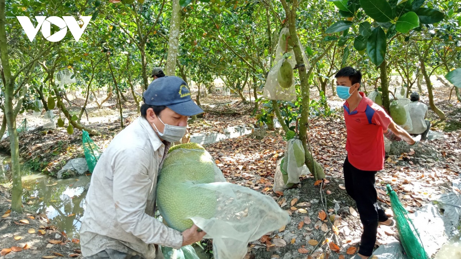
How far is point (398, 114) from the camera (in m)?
2.961
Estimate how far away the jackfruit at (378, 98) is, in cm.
301.0
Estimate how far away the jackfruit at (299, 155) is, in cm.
266.2
